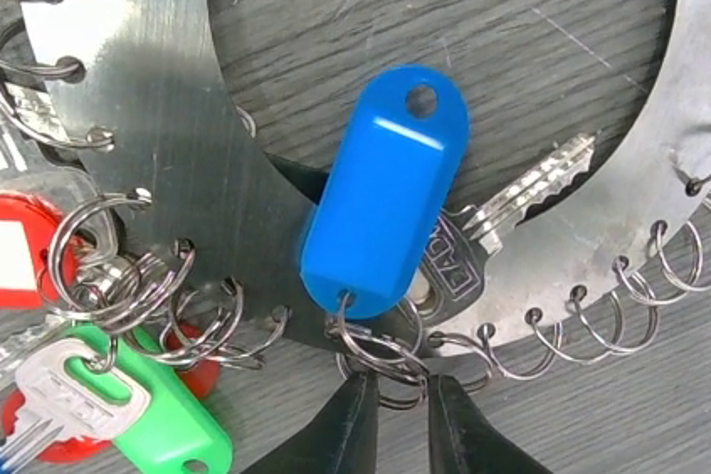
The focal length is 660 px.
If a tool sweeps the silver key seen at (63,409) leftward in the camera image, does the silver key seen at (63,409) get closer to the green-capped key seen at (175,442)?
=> no
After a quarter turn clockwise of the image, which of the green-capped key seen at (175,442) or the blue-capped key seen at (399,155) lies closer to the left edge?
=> the green-capped key
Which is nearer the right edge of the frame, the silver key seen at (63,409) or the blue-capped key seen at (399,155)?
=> the blue-capped key
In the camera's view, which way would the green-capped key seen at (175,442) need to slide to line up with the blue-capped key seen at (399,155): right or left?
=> right
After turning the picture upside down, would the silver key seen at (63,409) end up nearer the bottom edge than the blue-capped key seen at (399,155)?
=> no
